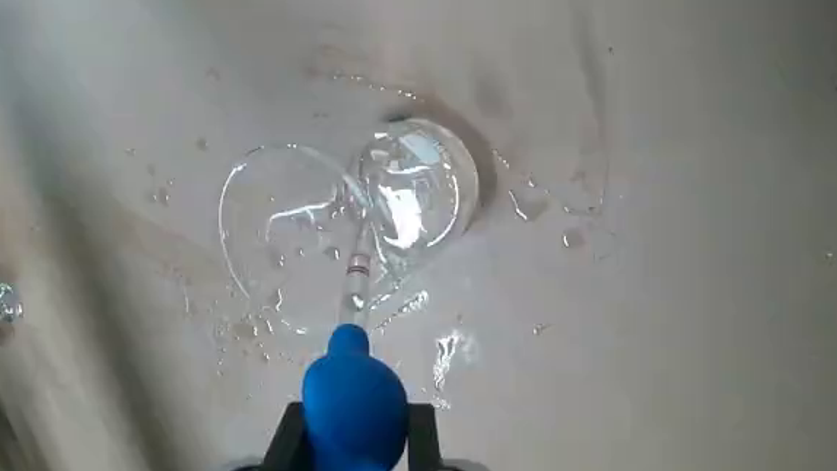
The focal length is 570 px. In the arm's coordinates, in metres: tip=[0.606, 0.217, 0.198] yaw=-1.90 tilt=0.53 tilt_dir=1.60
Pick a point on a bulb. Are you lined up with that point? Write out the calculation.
Bulb: at (355, 413)
Going straight down, the gripper lands at: (548, 238)
Error right in the image ≈ 0.007 m, after correcting for the viewing angle (in raw pixels, the point is left of the landing spot)
Error up in the image ≈ 0.017 m, after correcting for the viewing angle (in raw pixels, the point is below the landing spot)
Image right, in the arm's axes = (cos(yaw), sin(yaw)) = (cos(-1.90), sin(-1.90)) = (-0.323, -0.946)
Image up, in the arm's axes = (-sin(yaw), cos(yaw)) = (0.946, -0.323)
Move = error right × image right + error up × image up = 0.007 × (-0.323, -0.946) + 0.017 × (0.946, -0.323) = (0.014, -0.012) m
New position = tip + move = (0.606, 0.217) + (0.014, -0.012) = (0.620, 0.205) m
Length of the move = √(0.014² + (-0.012)²) = 0.018 m
Lined up (within 0.02 m)? 0.018 < 0.02, so yes
